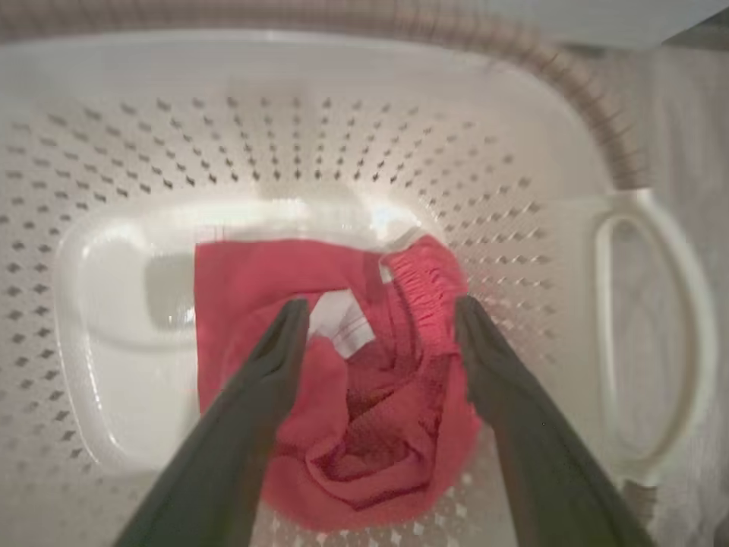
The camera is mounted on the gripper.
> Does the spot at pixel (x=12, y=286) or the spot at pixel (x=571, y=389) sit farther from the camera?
The spot at pixel (x=12, y=286)
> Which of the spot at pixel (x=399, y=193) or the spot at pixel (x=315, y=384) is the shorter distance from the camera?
The spot at pixel (x=315, y=384)
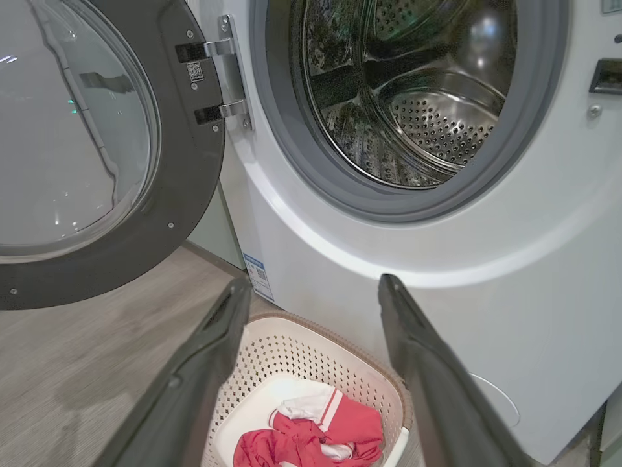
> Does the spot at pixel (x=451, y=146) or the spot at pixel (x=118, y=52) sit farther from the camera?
The spot at pixel (x=451, y=146)
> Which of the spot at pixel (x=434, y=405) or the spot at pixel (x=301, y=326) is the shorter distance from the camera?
The spot at pixel (x=434, y=405)
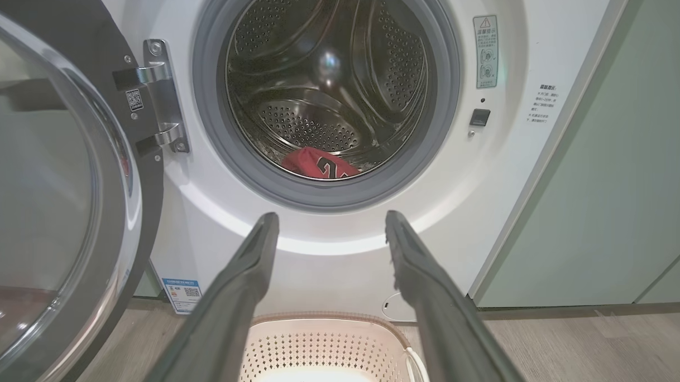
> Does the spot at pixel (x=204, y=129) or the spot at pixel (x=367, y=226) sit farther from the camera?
The spot at pixel (x=367, y=226)
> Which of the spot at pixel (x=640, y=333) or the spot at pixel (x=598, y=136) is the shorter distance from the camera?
The spot at pixel (x=598, y=136)
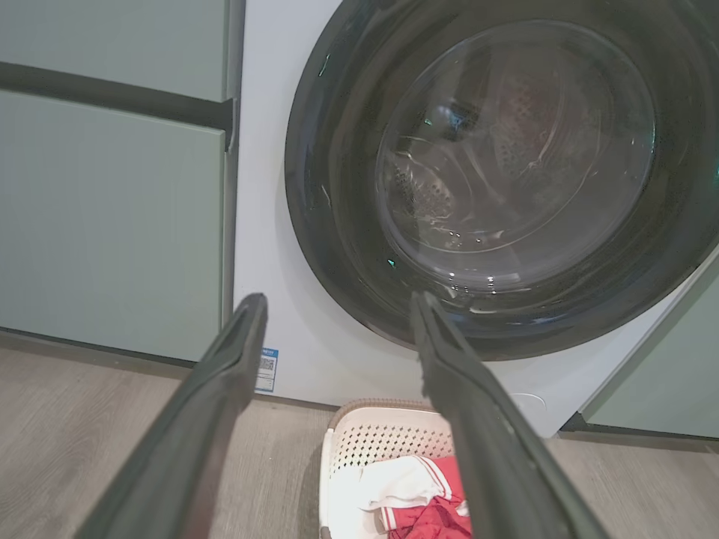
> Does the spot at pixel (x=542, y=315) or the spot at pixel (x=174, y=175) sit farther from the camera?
The spot at pixel (x=542, y=315)
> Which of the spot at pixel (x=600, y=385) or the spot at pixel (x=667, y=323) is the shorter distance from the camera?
The spot at pixel (x=667, y=323)
